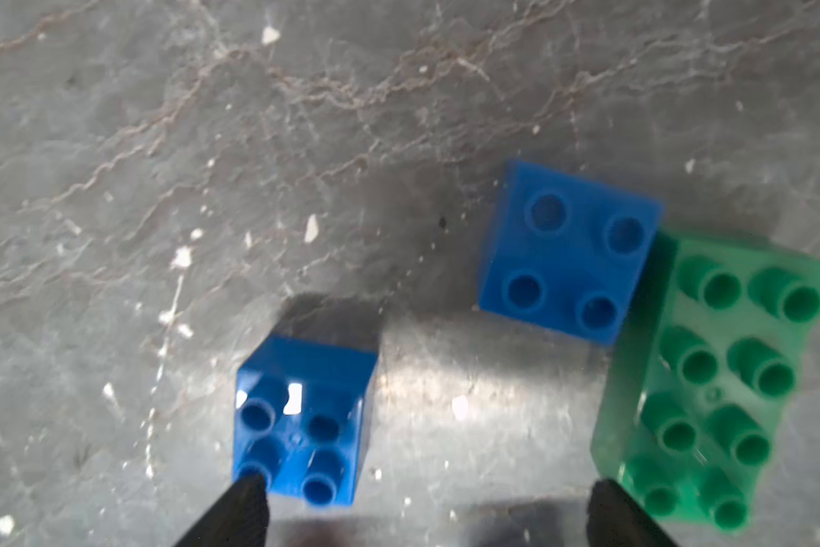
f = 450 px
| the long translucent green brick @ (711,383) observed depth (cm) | 10.1 |
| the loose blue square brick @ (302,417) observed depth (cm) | 10.8 |
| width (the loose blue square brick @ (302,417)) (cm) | 3.1 |
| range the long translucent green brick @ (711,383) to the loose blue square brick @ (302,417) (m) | 0.095 |
